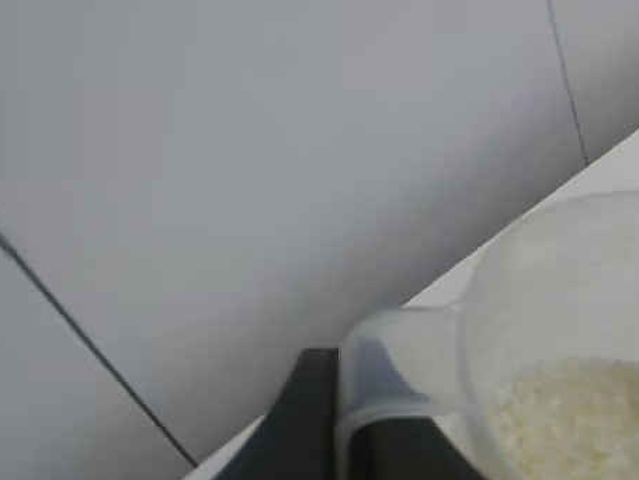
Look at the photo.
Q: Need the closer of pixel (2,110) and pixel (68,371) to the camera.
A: pixel (2,110)
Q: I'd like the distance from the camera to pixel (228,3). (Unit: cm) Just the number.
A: 42.9
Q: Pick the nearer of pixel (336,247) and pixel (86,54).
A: pixel (86,54)
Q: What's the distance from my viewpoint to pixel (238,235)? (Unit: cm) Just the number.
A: 49.0
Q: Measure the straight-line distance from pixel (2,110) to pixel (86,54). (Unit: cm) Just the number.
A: 5.3
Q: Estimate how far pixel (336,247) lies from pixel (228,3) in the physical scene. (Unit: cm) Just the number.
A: 18.9
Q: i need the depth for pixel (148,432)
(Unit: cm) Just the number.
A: 50.8
